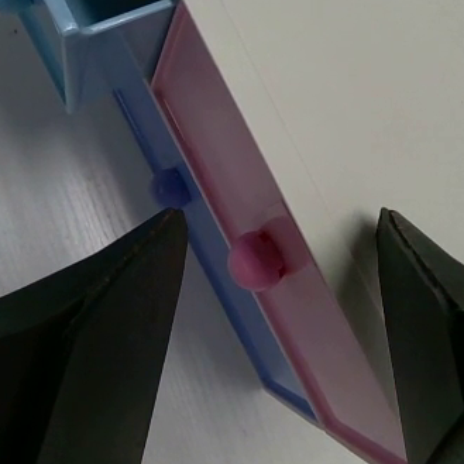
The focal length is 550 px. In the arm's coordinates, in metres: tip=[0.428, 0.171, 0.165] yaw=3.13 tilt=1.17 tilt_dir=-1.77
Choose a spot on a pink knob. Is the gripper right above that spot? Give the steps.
Pink knob: at (257, 254)
Where the gripper would land: (280, 223)
Error right in the image ≈ 0.002 m
Error up in the image ≈ -0.006 m
Image right, in the arm's axes = (cos(yaw), sin(yaw)) = (cos(3.13), sin(3.13)) = (-1.000, 0.012)
Image up, in the arm's axes = (-sin(yaw), cos(yaw)) = (-0.012, -1.000)
Move = error right × image right + error up × image up = 0.002 × (-1.000, 0.012) + (-0.006) × (-0.012, -1.000) = (-0.002, 0.006) m
New position = tip + move = (0.428, 0.171) + (-0.002, 0.006) = (0.426, 0.177) m
Distance to move = √((-0.002)² + 0.006²) = 0.006 m
Lined up (within 0.02 m)? 0.006 < 0.02, so yes
